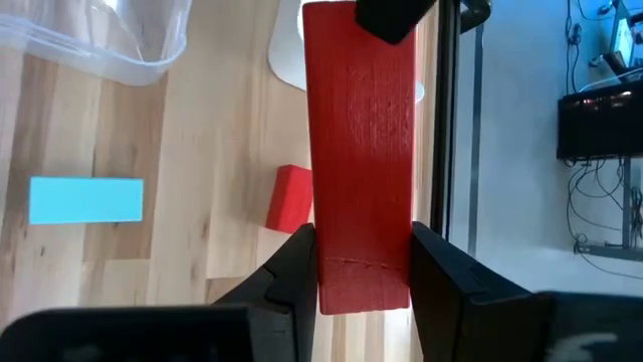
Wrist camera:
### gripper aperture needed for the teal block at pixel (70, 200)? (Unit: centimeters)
Approximately 3.0 cm

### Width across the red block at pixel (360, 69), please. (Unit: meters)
Approximately 0.027 m

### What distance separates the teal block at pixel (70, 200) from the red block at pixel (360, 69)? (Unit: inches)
Approximately 8.6 in

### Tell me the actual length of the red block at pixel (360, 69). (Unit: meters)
Approximately 0.079 m

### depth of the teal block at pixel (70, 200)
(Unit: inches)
Approximately 8.2 in

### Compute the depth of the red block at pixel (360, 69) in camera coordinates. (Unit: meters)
Approximately 0.082 m

